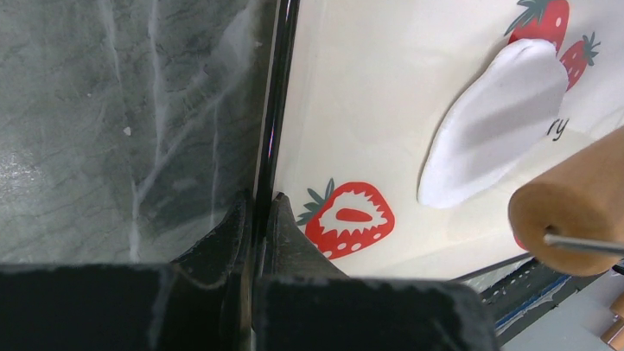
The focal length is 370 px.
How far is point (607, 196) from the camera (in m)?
0.132
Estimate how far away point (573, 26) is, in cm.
20.2
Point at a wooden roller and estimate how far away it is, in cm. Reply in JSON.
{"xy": [583, 201], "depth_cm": 13.2}
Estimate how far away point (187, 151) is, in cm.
13.4
